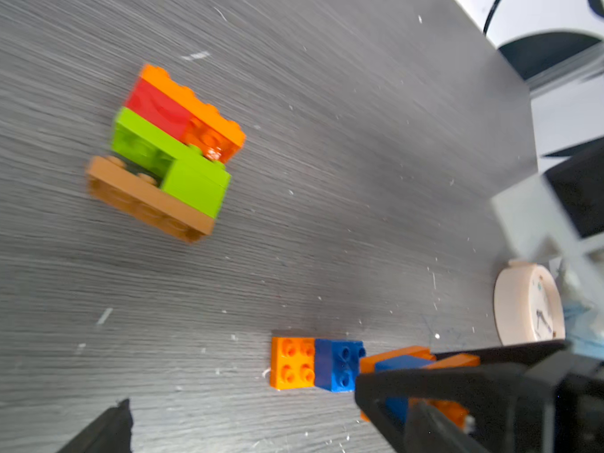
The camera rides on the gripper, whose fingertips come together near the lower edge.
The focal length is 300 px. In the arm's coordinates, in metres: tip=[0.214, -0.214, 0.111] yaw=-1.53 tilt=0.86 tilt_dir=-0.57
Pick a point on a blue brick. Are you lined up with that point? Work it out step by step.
Blue brick: at (338, 353)
Going straight down, the gripper lands at: (171, 379)
Error right in the image ≈ 0.104 m
Error up in the image ≈ 0.011 m
Image right, in the arm's axes = (cos(yaw), sin(yaw)) = (cos(-1.53), sin(-1.53)) = (0.041, -0.999)
Image up, in the arm's axes = (-sin(yaw), cos(yaw)) = (0.999, 0.041)
Move = error right · image right + error up · image up = 0.104 · (0.041, -0.999) + 0.011 · (0.999, 0.041) = (0.015, -0.103) m
New position = tip + move = (0.214, -0.214) + (0.015, -0.103) = (0.229, -0.317) m
Length of the move = √(0.015² + (-0.103)²) = 0.104 m
Lined up (within 0.02 m)? 0.104 ≥ 0.02, so no
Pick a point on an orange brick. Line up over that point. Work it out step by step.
Orange brick: at (293, 352)
Going straight down, the gripper lands at: (171, 379)
Error right in the image ≈ 0.080 m
Error up in the image ≈ 0.012 m
Image right, in the arm's axes = (cos(yaw), sin(yaw)) = (cos(-1.53), sin(-1.53)) = (0.041, -0.999)
Image up, in the arm's axes = (-sin(yaw), cos(yaw)) = (0.999, 0.041)
Move = error right · image right + error up · image up = 0.080 · (0.041, -0.999) + 0.012 · (0.999, 0.041) = (0.015, -0.079) m
New position = tip + move = (0.214, -0.214) + (0.015, -0.079) = (0.229, -0.293) m
Length of the move = √(0.015² + (-0.079)²) = 0.080 m
Already lined up (within 0.02 m)? 0.080 ≥ 0.02, so no
